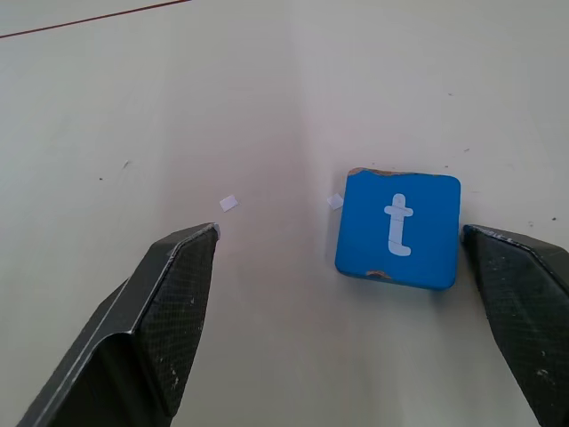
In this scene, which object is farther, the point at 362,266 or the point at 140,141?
the point at 140,141

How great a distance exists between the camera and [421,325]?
9.5cm

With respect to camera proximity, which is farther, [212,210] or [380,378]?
[212,210]

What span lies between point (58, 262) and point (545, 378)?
14.4 centimetres

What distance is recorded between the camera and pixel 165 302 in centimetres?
6.7

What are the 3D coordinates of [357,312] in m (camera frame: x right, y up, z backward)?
(0.022, -0.028, -0.100)

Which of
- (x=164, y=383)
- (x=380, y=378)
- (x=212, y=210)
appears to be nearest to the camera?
(x=164, y=383)

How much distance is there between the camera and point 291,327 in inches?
3.89

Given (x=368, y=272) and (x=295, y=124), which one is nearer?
(x=368, y=272)

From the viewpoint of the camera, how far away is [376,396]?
0.090 meters

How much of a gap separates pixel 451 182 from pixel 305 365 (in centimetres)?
6.4

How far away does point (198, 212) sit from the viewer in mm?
121

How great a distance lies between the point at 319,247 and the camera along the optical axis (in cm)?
10.9

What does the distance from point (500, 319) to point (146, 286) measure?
0.265ft

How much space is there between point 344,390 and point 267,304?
0.031 meters

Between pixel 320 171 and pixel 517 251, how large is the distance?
0.062 m

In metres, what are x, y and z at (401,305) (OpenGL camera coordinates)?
(0.034, -0.026, -0.098)

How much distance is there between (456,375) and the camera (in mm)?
88

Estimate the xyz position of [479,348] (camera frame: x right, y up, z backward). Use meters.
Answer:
(0.052, -0.035, -0.090)

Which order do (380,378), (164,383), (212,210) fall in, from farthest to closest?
(212,210) → (380,378) → (164,383)

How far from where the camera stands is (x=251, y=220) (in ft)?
0.379

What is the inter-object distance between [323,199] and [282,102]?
0.140 ft

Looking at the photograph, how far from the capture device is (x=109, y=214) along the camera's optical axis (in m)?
0.129
